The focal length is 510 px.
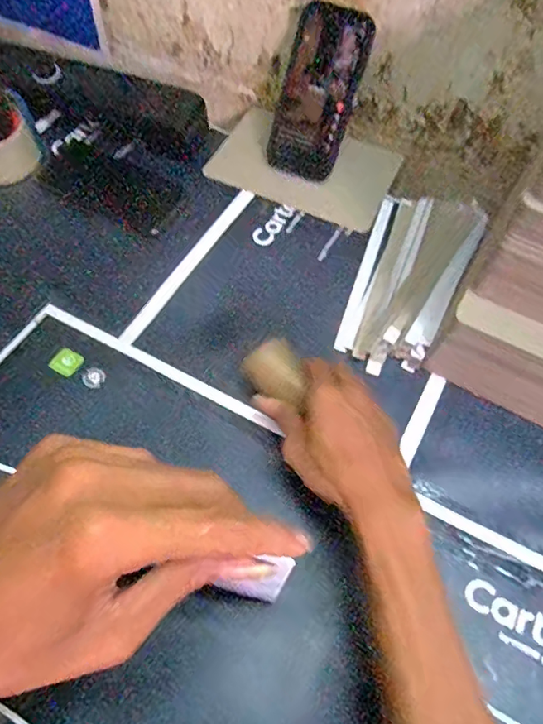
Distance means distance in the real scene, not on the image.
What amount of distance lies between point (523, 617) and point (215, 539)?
326 mm

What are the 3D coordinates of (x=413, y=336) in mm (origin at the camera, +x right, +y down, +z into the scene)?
(133, -24, 480)

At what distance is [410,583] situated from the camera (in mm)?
314

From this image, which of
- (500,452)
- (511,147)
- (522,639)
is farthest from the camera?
(511,147)

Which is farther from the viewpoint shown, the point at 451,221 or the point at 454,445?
the point at 451,221

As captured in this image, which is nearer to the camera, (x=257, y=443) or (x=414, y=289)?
(x=257, y=443)

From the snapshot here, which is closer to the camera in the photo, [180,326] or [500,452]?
[500,452]

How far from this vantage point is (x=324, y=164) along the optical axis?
0.608 metres

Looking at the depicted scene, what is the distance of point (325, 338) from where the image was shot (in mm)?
508

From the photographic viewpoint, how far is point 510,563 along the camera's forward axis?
41.2 cm

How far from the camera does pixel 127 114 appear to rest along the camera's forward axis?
61.6 cm

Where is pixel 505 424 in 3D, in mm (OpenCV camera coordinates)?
(217, 58, 474)

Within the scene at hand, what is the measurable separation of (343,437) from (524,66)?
1.409 feet

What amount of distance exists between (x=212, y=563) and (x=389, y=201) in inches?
19.75

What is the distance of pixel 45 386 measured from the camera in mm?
475

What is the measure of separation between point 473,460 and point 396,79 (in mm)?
424

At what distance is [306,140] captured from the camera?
60.1 centimetres

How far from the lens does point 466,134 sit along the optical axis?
0.590m

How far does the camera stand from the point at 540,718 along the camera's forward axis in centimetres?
36.3

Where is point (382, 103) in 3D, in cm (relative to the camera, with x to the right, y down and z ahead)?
(13.0, -30.3, 60.2)

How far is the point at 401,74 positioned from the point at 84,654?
61.1 cm

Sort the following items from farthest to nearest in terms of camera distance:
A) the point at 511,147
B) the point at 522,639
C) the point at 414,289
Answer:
the point at 511,147
the point at 414,289
the point at 522,639

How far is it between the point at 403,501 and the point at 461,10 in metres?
0.476
